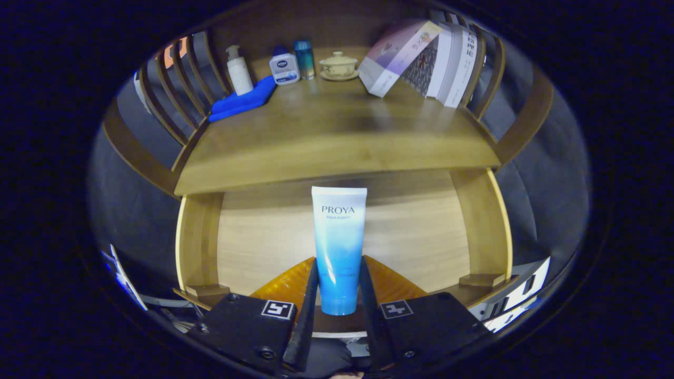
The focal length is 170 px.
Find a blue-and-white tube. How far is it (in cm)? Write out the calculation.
Location: (338, 247)
Edges: (315, 250), (362, 252)
Apparent size = sqrt((362 - 315)**2 + (252 - 250)**2) = 47 px
Physical size ~ 3.4 cm
Distance from the camera = focal length * physical size / apparent size = 170 * 3.4 / 47 = 12.3 cm
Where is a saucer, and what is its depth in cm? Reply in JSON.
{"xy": [340, 78], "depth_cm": 28.2}
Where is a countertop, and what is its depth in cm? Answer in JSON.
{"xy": [337, 142], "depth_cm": 20.1}
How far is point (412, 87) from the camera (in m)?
0.287
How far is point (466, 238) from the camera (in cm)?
23.6
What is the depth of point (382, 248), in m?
0.241
